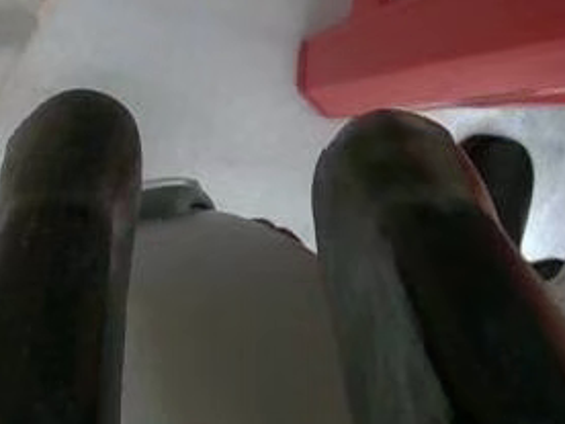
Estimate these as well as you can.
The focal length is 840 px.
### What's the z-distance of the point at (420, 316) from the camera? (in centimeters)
It's 7.1 cm away.

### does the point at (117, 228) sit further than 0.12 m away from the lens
no

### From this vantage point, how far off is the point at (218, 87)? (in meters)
0.631 m, roughly.

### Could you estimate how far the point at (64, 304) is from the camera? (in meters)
The camera is 0.064 m from the point at (64, 304).

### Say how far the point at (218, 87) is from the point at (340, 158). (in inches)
21.4 in or so.

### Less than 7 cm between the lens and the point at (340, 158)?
no

